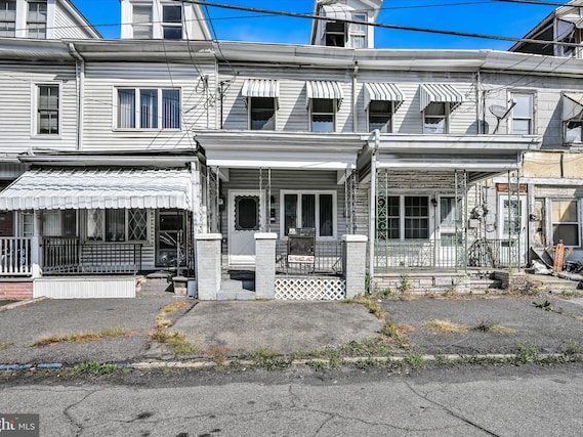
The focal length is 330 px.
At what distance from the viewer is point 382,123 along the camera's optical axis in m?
11.3

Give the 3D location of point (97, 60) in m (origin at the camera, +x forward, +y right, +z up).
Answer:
(10.57, -6.22, 5.08)

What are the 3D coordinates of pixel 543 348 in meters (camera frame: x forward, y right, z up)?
(5.01, 3.93, -2.02)

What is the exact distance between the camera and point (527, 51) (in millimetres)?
13321

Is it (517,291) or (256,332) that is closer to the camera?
(256,332)

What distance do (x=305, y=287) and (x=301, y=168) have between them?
3168 mm

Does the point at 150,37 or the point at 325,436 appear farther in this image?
the point at 150,37

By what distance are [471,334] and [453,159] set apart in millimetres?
5015

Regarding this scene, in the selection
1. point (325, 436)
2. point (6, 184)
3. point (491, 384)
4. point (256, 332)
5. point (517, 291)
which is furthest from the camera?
point (6, 184)

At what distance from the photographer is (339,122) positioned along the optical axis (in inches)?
441

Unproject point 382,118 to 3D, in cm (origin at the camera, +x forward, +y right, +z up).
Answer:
(1126, 318, 349)

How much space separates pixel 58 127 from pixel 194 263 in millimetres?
6420

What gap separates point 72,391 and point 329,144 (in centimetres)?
721

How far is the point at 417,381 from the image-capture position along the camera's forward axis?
4.06m

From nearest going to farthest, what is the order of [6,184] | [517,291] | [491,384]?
[491,384] → [517,291] → [6,184]

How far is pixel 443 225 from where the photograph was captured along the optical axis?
36.9 ft

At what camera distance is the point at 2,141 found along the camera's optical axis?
10373mm

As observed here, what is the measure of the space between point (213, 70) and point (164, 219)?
16.9 ft

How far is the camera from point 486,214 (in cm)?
1101

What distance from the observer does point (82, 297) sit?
8.81 metres

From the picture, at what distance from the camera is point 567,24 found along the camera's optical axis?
11.7 meters

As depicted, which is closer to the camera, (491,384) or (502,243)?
(491,384)

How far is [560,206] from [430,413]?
11.8 meters
